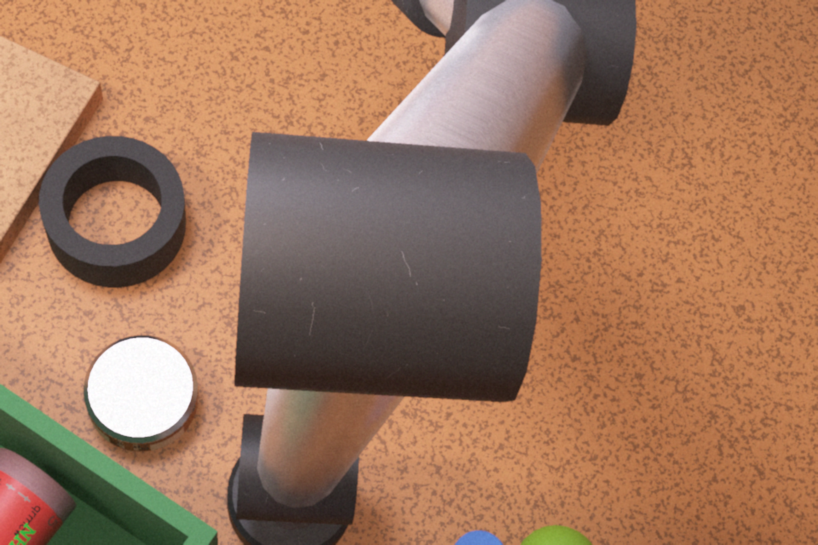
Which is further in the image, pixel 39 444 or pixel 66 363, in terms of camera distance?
pixel 66 363

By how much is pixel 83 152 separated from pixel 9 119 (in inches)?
2.86

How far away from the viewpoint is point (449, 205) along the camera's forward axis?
367mm

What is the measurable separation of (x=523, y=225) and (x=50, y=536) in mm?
662

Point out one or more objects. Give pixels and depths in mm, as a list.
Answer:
- can [141, 392]: 1030 mm

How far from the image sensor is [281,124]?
3.821ft

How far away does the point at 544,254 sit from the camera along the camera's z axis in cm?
115.2

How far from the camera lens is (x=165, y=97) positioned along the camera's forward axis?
1.160 m

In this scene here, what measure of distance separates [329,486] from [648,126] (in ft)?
1.774

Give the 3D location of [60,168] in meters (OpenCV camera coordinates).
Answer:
(-0.273, -0.082, 1.073)

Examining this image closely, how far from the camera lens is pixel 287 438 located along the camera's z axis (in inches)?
24.21

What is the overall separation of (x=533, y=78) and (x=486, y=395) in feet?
0.586

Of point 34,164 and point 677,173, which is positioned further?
point 677,173

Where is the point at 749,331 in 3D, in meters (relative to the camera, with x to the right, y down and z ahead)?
(0.285, 0.050, 1.150)

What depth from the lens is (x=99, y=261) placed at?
105.0 cm

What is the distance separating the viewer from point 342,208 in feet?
1.192

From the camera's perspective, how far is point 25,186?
1.082 metres
